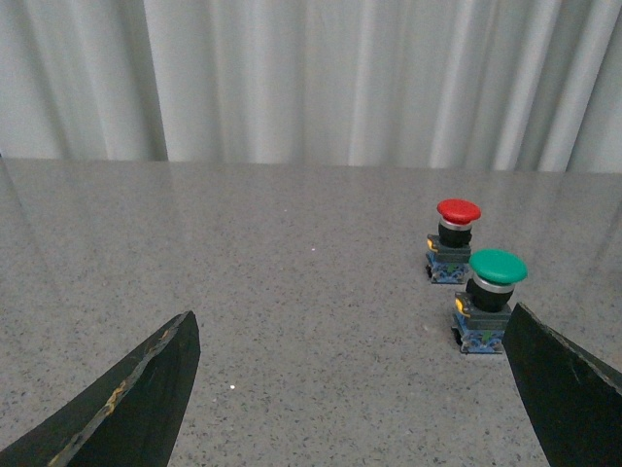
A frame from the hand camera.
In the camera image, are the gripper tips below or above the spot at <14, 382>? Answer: above
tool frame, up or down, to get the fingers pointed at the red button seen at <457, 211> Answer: down
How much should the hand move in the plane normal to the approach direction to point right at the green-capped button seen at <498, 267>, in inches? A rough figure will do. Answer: 5 inches to the right / 3 inches down
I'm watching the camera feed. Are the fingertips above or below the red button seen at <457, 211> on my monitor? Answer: below
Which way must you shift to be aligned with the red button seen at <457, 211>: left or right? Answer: right
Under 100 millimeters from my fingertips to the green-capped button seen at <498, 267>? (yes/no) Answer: no
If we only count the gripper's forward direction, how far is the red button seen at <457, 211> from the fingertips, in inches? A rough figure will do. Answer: 9 inches
